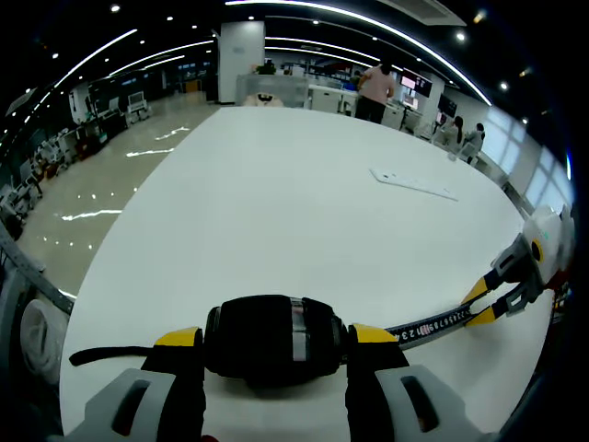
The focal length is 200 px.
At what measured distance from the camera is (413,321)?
162mm

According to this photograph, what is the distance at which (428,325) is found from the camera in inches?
5.84

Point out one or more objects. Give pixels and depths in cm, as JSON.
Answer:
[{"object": "dark blade", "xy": [433, 322], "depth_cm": 15.0}, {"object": "black tape measure case", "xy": [274, 338], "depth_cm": 7.4}, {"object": "white power strip", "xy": [413, 182], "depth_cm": 37.5}]

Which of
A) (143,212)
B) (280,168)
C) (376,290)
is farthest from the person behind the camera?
(280,168)

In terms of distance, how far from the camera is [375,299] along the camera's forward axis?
181mm

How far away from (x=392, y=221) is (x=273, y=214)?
18.1cm

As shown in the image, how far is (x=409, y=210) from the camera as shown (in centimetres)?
29.5

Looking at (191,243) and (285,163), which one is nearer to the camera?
(191,243)

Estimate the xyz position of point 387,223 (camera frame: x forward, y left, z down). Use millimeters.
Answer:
(264, -156, -15)

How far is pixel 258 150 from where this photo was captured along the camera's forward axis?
37.9 centimetres

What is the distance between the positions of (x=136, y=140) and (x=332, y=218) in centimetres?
371.7

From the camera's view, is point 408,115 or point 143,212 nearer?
point 143,212

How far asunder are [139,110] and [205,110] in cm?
190.3

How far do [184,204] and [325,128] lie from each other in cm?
49.2

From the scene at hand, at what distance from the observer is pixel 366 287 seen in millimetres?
190

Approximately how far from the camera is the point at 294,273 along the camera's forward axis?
0.196 meters

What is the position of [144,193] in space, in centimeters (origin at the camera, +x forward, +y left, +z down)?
(26.2, 23.4, -6.6)

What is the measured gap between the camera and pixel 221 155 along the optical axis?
0.357 meters
